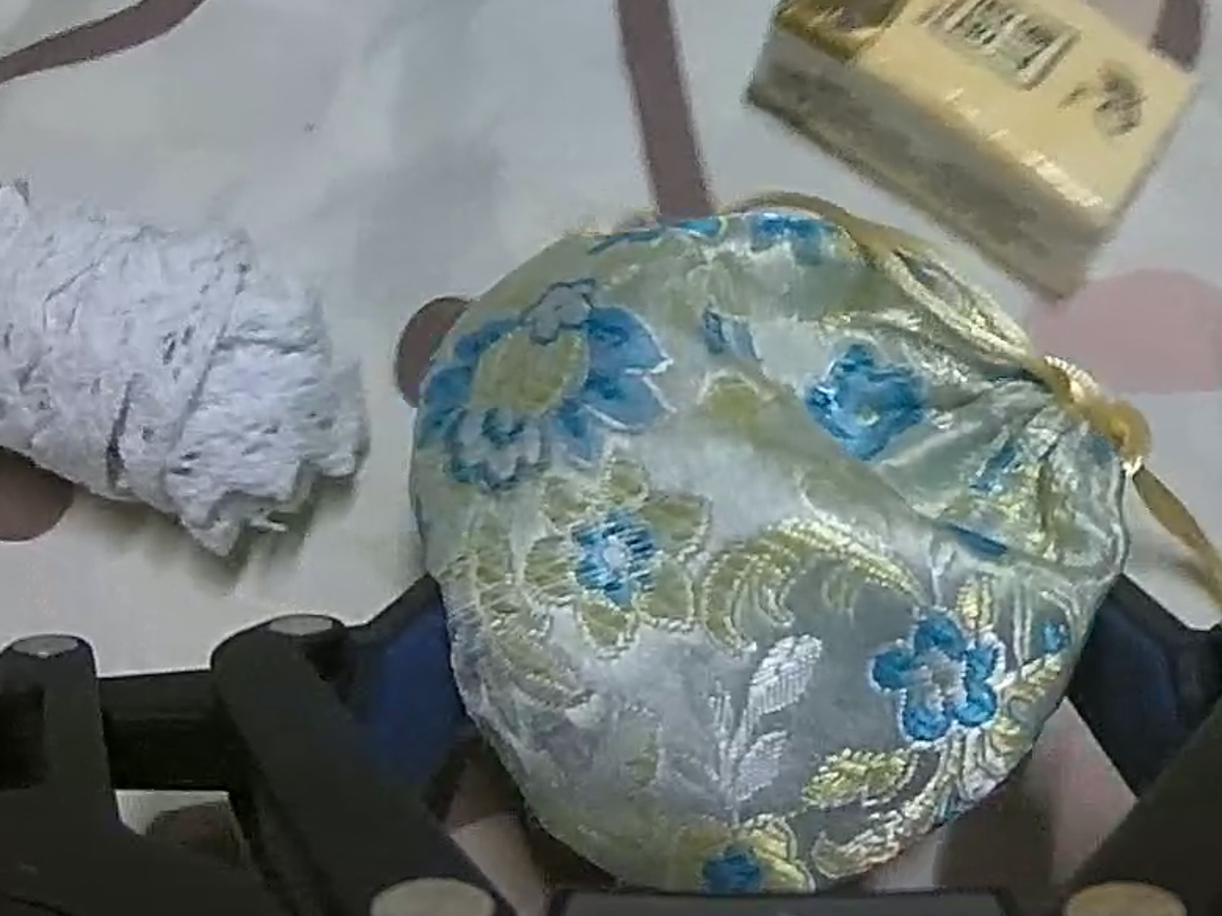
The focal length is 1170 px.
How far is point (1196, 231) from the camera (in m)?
0.226
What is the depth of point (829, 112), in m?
0.216
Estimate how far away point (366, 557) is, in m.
0.170
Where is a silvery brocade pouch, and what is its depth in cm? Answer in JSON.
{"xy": [777, 537], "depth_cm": 11.8}
